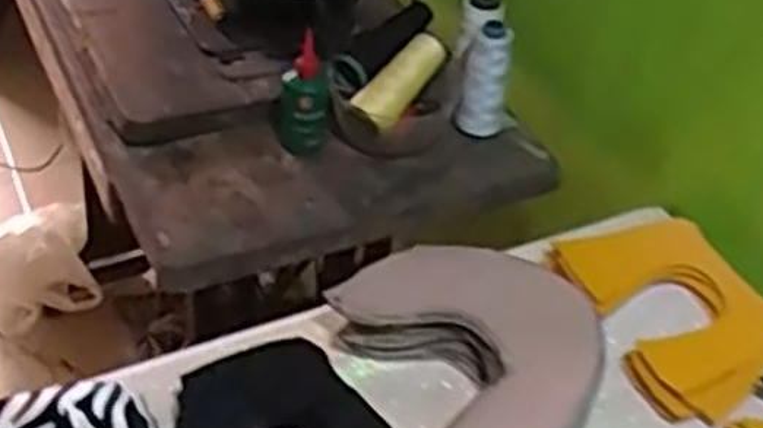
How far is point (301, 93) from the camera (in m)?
0.92
